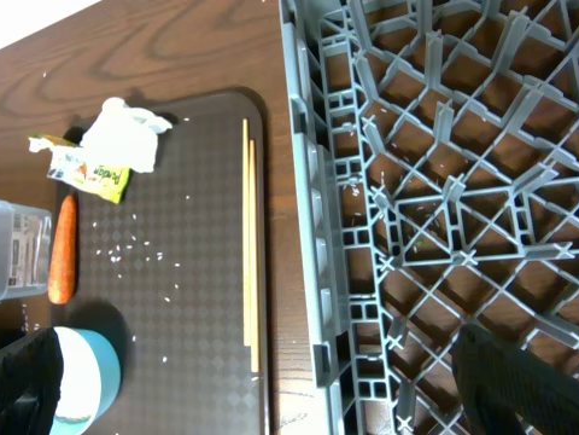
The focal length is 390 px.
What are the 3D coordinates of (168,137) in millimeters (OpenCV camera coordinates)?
(-146, -96, 461)

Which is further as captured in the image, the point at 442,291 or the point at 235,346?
the point at 235,346

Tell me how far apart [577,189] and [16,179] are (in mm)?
666

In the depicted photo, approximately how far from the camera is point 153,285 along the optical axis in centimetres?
44.6

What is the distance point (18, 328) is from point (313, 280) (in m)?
0.461

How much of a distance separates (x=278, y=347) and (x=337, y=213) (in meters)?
0.148

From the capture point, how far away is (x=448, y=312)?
342 mm

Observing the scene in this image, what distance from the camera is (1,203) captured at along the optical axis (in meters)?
0.439

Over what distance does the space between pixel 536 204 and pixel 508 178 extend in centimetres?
2.9

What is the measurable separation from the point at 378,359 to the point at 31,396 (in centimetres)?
31.4

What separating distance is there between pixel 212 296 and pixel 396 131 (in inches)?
9.85

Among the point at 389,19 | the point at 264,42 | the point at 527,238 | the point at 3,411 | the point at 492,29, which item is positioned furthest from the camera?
the point at 264,42

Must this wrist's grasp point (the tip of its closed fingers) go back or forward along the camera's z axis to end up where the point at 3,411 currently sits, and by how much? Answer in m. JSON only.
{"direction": "back", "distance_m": 0.025}

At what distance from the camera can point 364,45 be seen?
374mm

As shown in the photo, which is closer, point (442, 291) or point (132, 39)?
point (442, 291)

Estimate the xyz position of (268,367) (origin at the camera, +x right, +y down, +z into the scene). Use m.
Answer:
(-0.022, 0.152, 0.396)

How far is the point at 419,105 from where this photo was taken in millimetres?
365

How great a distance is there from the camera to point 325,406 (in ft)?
0.913

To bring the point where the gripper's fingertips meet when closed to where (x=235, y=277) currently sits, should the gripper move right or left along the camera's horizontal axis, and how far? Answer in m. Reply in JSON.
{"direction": "left", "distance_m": 0.050}

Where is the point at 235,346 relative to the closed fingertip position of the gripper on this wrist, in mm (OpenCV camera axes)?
(-49, 100, 311)

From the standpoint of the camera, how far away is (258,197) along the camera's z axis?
0.412 metres

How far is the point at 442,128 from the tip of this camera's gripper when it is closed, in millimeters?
274

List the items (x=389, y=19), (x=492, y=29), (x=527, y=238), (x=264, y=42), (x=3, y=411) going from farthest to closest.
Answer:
(x=264, y=42), (x=389, y=19), (x=492, y=29), (x=527, y=238), (x=3, y=411)

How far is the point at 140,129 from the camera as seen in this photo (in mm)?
437

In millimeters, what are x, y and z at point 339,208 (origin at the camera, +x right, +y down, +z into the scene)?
(47, -9, 375)

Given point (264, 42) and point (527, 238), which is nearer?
point (527, 238)

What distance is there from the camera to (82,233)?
48.8cm
